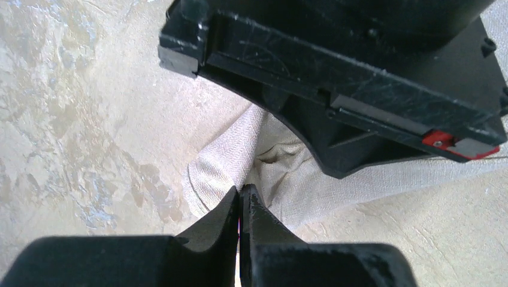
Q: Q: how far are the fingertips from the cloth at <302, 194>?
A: approx. 47 mm
